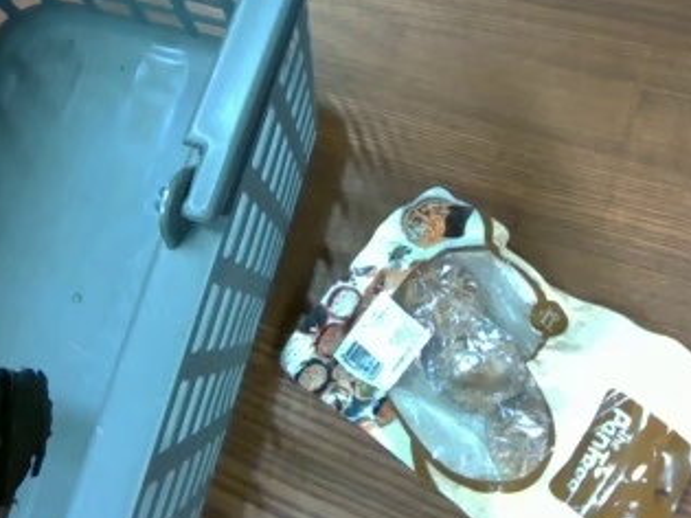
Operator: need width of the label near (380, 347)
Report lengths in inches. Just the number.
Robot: 1.5
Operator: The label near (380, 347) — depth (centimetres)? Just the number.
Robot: 41.8
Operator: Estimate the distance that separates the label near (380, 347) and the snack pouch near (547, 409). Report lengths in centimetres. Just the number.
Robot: 10.1
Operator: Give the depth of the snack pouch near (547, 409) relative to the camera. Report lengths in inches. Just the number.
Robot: 15.8
